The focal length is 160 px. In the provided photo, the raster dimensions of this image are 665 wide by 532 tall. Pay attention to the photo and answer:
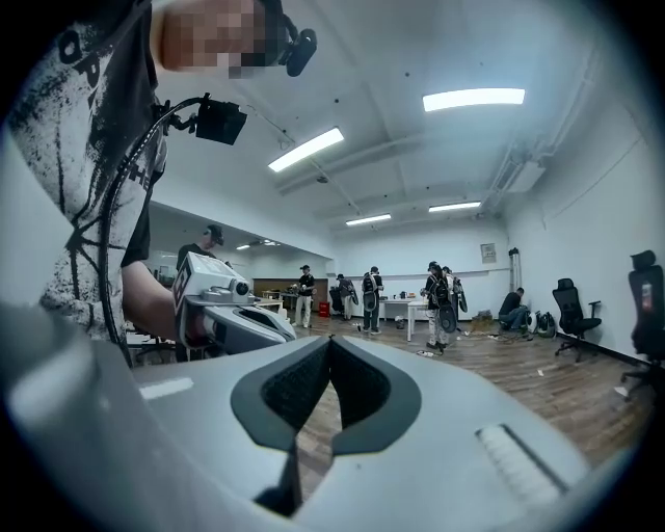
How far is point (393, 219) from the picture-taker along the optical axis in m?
4.702

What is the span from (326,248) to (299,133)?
383.1 cm

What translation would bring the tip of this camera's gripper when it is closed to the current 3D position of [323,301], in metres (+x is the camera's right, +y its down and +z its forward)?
(-0.374, 1.523, 5.857)

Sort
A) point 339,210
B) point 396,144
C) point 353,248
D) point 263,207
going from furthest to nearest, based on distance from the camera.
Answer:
point 353,248 > point 339,210 > point 263,207 > point 396,144

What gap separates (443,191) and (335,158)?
282.0 cm

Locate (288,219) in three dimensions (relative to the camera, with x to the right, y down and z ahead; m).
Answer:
(-1.191, -1.096, 3.984)

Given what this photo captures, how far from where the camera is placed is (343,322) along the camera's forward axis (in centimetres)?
455.4

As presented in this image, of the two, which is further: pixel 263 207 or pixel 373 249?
pixel 373 249

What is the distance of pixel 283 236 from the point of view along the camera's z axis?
12.630ft

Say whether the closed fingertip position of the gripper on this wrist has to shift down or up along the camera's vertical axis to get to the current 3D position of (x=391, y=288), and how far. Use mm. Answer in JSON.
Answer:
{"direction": "down", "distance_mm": 836}

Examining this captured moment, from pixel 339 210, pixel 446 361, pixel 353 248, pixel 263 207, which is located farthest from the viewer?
pixel 353 248

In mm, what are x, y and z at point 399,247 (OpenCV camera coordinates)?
(2149, -438, 4877)

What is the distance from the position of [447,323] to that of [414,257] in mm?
2744

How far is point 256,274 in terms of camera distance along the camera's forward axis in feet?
18.470

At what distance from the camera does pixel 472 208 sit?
3.397 m

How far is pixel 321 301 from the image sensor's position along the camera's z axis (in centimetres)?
601.4

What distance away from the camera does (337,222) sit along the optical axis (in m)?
5.328

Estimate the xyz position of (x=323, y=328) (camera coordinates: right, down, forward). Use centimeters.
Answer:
(-25.4, 175.3, 387.3)

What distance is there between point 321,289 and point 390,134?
17.314 feet

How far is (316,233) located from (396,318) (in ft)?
11.550

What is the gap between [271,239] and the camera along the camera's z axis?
3.530 m

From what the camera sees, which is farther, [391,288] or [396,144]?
[391,288]

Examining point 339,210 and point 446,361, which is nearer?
point 446,361

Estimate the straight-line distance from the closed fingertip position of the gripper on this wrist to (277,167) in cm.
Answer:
259.0

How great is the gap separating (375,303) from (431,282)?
4.452 feet

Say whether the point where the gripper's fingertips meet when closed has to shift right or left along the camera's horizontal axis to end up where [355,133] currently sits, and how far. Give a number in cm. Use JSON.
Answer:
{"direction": "right", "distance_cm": 37.7}

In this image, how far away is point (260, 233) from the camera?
3.245 meters
